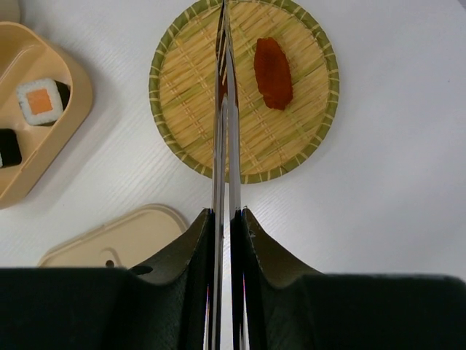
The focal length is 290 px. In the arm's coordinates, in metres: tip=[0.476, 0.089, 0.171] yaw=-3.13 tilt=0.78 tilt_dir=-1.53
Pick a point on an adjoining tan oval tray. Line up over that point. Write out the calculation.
Adjoining tan oval tray: at (30, 58)
Going straight down, the gripper lands at: (230, 183)
Error right in the picture: about -0.207 m
Error up in the picture: about 0.125 m
Picture right, in the arm's axes = (cos(yaw), sin(yaw)) = (cos(-3.13), sin(-3.13)) = (-1.000, -0.012)
Picture up, in the arm's axes = (-sin(yaw), cos(yaw)) = (0.012, -1.000)
Move = error right * picture right + error up * picture up = -0.207 * (-1.000, -0.012) + 0.125 * (0.012, -1.000) = (0.208, -0.123) m
New position = tip + move = (0.476, 0.089) + (0.208, -0.123) = (0.684, -0.034) m
Length of the move = sqrt(0.208^2 + (-0.123)^2) = 0.242 m
Lined up before the move (within 0.02 m)? 0.242 >= 0.02, so no
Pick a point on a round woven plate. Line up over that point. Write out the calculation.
Round woven plate: at (279, 140)
Going straight down, the gripper lands at: (230, 183)
Error right in the picture: about 0.048 m
Error up in the picture: about 0.044 m
Picture right, in the arm's axes = (cos(yaw), sin(yaw)) = (cos(-3.13), sin(-3.13)) = (-1.000, -0.012)
Picture up, in the arm's axes = (-sin(yaw), cos(yaw)) = (0.012, -1.000)
Move = error right * picture right + error up * picture up = 0.048 * (-1.000, -0.012) + 0.044 * (0.012, -1.000) = (-0.047, -0.045) m
New position = tip + move = (0.476, 0.089) + (-0.047, -0.045) = (0.429, 0.044) m
Length of the move = sqrt((-0.047)^2 + (-0.045)^2) = 0.065 m
Lined up before the move (within 0.02 m)? 0.065 >= 0.02, so no
